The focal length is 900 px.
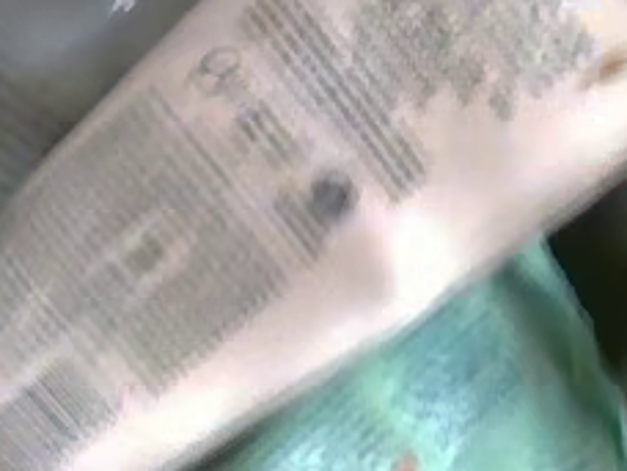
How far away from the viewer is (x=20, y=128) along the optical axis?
16.3cm

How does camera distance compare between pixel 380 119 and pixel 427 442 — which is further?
pixel 427 442

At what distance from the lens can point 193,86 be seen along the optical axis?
5.62 inches

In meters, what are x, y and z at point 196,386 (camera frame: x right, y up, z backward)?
(-0.018, -0.025, -0.147)

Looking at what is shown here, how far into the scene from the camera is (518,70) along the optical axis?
136 millimetres

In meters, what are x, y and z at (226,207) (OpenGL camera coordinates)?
(-0.013, 0.004, -0.143)

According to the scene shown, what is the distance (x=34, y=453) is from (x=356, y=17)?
0.085 metres

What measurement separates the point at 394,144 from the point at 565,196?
28mm

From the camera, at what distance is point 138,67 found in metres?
0.149

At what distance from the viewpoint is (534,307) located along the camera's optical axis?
6.52 inches

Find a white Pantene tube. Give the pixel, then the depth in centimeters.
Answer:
[345, 128], 14.1 centimeters

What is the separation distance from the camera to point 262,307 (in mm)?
145

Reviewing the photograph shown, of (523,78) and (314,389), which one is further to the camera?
(314,389)

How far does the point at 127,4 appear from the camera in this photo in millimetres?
152

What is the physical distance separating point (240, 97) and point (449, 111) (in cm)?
3.2

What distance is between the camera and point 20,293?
0.147m
